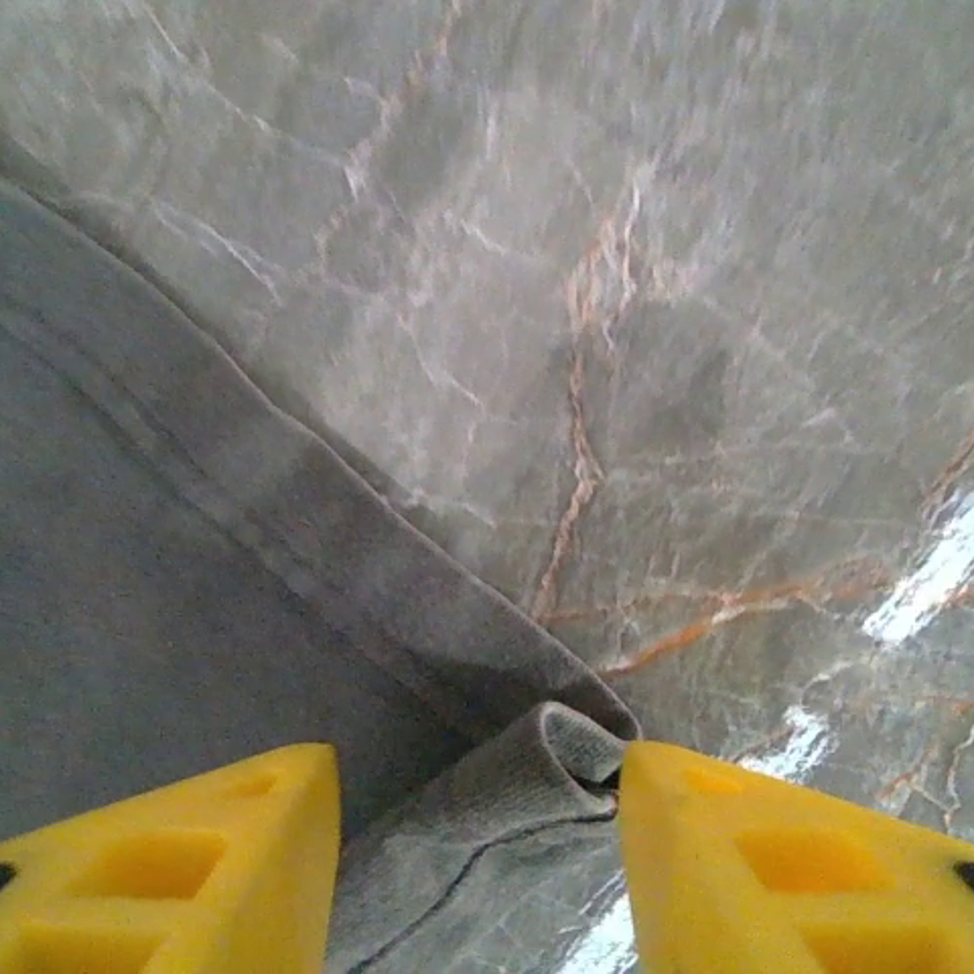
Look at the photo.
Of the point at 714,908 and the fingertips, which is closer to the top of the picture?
the fingertips
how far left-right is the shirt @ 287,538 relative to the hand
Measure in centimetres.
3.1 centimeters left
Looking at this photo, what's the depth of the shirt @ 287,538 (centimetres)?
12.9 centimeters
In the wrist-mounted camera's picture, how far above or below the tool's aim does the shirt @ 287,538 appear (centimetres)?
0.8 centimeters up
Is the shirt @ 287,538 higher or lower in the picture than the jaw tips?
higher
